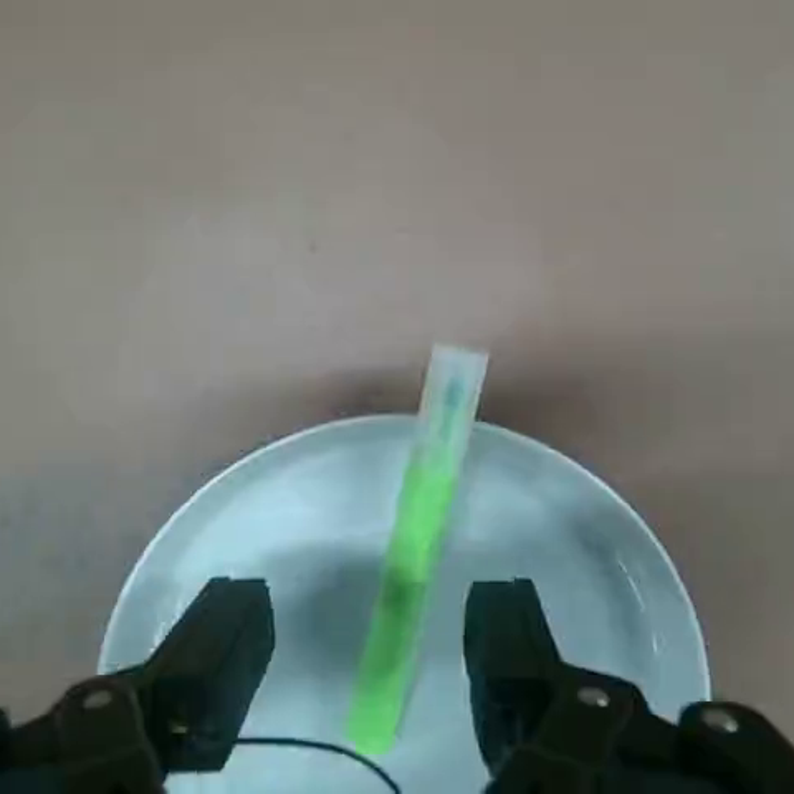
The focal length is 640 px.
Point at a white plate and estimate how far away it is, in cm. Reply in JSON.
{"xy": [300, 516], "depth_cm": 20.0}
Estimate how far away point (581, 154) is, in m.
0.203
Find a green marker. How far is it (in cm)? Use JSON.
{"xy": [459, 371], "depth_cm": 17.8}
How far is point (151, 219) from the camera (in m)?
0.199
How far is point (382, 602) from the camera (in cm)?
19.2
